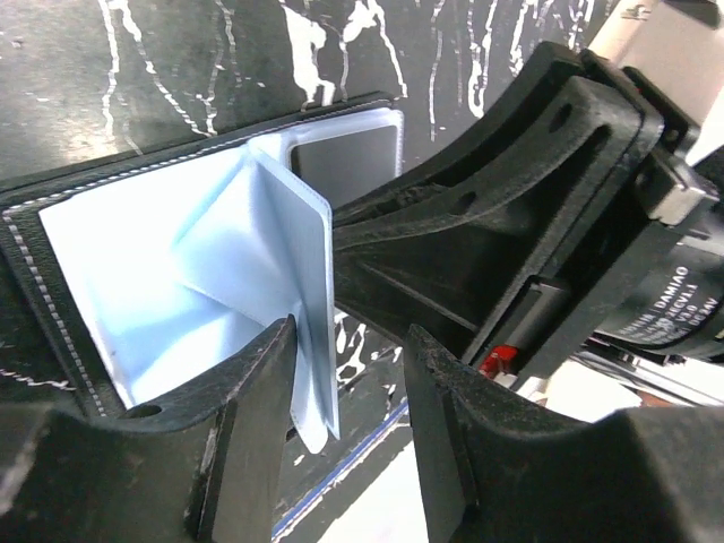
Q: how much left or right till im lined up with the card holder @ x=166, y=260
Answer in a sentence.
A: Laterally, the card holder @ x=166, y=260 lies away from the gripper tips by 5.7 cm to the left.
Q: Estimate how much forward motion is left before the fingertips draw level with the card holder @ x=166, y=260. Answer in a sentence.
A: Projected onto the approach axis, the distance from the fingertips to the card holder @ x=166, y=260 comes to 1.0 cm.
